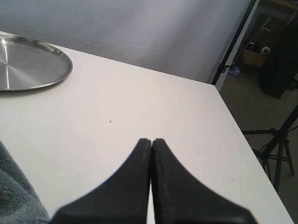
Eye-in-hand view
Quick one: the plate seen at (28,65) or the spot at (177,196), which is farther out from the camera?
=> The plate seen at (28,65)
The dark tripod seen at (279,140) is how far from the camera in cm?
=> 122.3cm
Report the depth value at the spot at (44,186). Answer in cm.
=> 28.2cm
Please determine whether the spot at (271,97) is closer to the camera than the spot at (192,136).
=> No
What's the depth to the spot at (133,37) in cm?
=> 105.9cm
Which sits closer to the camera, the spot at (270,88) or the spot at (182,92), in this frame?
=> The spot at (182,92)
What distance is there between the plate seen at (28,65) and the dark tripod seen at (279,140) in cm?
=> 122.6cm
